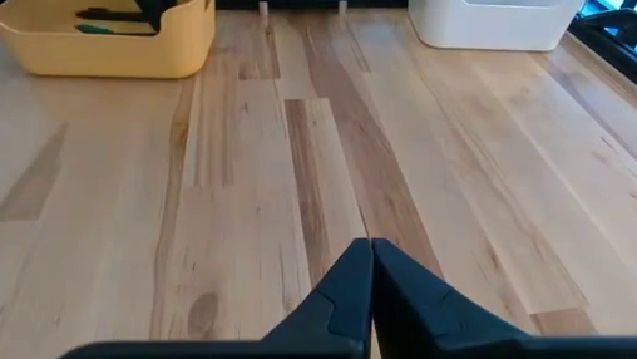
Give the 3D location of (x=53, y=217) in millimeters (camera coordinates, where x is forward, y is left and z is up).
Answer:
(290, 185, -27)

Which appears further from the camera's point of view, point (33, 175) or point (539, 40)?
point (539, 40)

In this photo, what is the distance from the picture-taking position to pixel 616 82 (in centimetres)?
45.2

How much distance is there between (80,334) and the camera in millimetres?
231

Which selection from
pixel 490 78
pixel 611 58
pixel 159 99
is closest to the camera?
pixel 159 99

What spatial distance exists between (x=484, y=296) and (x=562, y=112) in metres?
0.254

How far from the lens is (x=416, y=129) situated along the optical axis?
1.235 feet

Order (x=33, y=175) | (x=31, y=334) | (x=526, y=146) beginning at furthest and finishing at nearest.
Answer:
1. (x=526, y=146)
2. (x=33, y=175)
3. (x=31, y=334)

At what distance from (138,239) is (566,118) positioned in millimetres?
404

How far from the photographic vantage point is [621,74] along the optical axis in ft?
1.530

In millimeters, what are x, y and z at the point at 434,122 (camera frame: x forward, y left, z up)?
(385, -112, 55)

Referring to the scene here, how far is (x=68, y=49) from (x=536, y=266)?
445 mm

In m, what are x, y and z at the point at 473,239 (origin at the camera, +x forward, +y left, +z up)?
(0.286, -0.112, -0.043)

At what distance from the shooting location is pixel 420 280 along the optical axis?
7.7 cm

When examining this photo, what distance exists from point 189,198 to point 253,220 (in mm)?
53

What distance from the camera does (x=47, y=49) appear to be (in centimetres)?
39.2

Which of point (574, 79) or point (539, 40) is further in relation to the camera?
point (539, 40)

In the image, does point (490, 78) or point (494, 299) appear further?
point (490, 78)

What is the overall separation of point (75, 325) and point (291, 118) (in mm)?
232

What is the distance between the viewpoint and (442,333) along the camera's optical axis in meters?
0.058

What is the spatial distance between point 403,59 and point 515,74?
0.130 metres

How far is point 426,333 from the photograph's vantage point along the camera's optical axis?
60mm

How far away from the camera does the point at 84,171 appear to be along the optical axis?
323 mm
